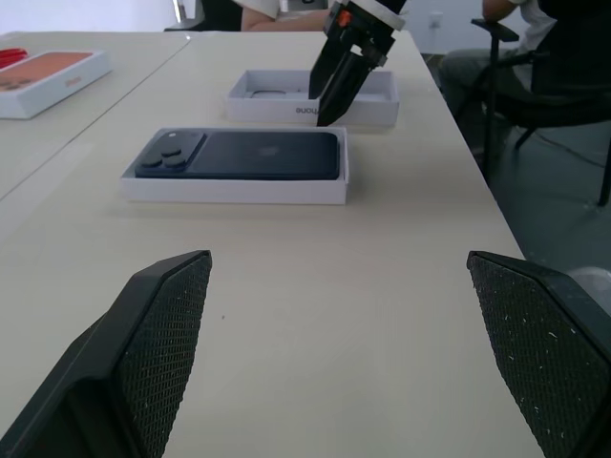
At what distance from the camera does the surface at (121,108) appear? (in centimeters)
43.9 cm
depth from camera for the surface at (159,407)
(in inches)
2.7 in
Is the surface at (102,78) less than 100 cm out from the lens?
Yes
